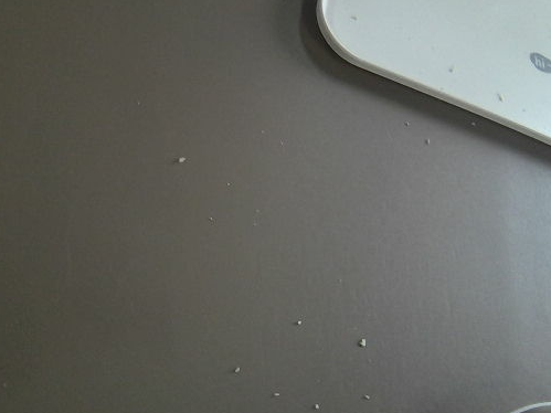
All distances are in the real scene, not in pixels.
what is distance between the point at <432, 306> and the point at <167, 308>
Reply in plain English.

16.0 centimetres or so.

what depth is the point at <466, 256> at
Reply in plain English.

33.1 centimetres, roughly.

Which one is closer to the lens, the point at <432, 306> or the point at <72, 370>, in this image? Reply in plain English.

The point at <72, 370> is in front.

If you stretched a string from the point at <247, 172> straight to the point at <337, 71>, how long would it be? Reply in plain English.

Looks like 9.8 centimetres.

